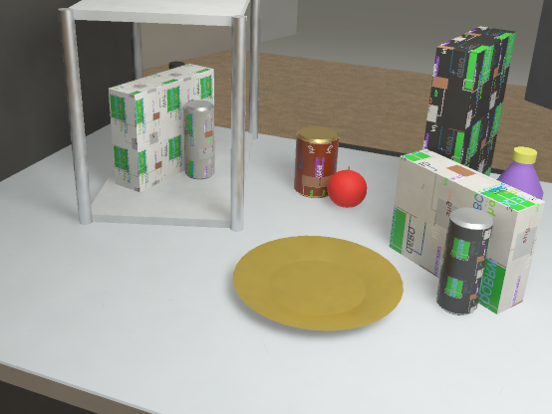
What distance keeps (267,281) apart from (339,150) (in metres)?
0.517

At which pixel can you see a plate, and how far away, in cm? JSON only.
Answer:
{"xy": [318, 283], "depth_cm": 90.4}

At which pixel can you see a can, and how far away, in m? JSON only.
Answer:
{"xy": [463, 261], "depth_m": 0.816}

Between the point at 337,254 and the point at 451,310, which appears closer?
the point at 451,310

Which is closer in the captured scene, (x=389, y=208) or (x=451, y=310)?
(x=451, y=310)

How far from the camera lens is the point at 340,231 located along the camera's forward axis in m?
1.045

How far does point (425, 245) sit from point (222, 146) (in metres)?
0.522

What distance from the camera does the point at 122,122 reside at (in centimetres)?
107.3

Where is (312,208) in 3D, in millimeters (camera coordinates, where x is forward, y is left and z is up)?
(1112, -62, -2)

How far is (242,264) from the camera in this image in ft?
3.012

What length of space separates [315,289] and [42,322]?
1.147 feet

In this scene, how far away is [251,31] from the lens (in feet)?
4.220

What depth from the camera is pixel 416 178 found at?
0.919 m

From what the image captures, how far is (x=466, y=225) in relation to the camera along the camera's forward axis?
79.6cm

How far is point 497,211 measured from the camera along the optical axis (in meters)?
0.816

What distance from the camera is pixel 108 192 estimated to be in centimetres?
110.9

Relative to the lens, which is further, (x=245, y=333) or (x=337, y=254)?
(x=337, y=254)

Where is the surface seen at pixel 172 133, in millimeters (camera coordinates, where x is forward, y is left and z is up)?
(1142, 180, 128)

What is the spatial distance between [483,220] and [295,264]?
0.275m
